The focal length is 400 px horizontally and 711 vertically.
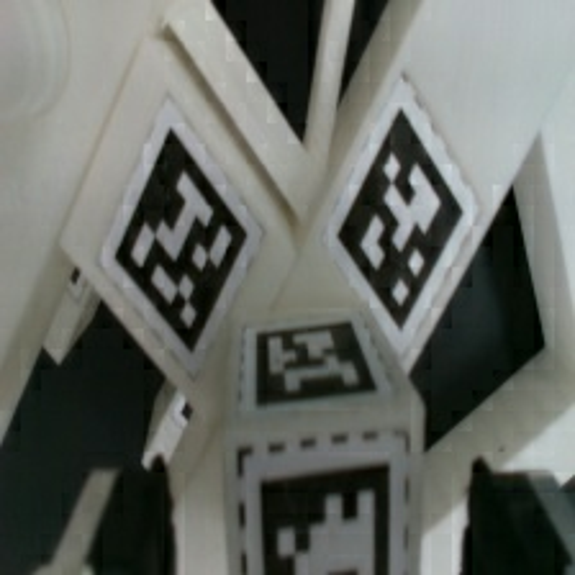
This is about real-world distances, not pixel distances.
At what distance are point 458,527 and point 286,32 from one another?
0.149 meters

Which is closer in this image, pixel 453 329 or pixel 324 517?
pixel 324 517

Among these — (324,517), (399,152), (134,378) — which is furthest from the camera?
(134,378)

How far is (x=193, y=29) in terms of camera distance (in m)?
0.088

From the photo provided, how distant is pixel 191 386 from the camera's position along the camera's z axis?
3.80 inches

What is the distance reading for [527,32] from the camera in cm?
8.6

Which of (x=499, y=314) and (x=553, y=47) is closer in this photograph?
(x=553, y=47)

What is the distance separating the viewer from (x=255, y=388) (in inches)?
2.87

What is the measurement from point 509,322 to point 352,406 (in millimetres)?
169

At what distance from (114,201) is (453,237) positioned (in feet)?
0.247

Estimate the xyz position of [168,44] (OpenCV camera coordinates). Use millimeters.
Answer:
(-26, -28, 85)

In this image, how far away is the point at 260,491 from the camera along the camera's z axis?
6.6cm

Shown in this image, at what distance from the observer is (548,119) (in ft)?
0.521

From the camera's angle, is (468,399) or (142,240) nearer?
(142,240)

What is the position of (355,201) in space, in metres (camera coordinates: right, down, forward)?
(0.014, -0.010, 0.090)

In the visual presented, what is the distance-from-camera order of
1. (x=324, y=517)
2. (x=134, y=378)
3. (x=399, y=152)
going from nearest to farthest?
(x=324, y=517) < (x=399, y=152) < (x=134, y=378)

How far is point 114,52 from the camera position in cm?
8.2

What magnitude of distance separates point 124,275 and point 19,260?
2.2 centimetres

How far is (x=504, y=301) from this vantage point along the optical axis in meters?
0.202

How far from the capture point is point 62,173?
0.282 feet

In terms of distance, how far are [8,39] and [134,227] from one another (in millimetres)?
29

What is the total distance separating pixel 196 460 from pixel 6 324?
46 millimetres

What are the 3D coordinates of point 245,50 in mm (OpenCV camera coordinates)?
(-20, -57, 176)
